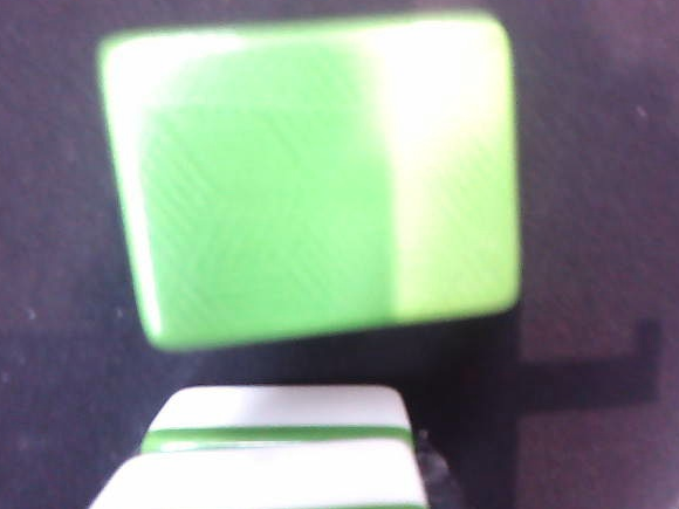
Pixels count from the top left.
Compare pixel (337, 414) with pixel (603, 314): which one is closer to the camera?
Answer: pixel (337, 414)
